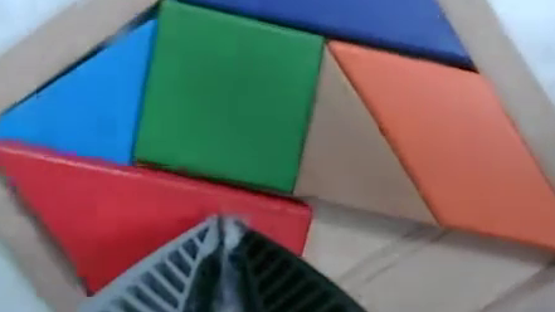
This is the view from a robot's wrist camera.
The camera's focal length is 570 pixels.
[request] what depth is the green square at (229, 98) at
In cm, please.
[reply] About 11.5 cm.
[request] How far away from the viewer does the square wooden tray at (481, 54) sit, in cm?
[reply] About 11.5 cm.
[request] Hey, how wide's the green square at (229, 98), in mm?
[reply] About 34 mm.
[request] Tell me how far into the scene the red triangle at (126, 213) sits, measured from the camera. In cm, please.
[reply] About 12.1 cm.
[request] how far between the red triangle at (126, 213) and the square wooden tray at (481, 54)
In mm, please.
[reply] About 80 mm.
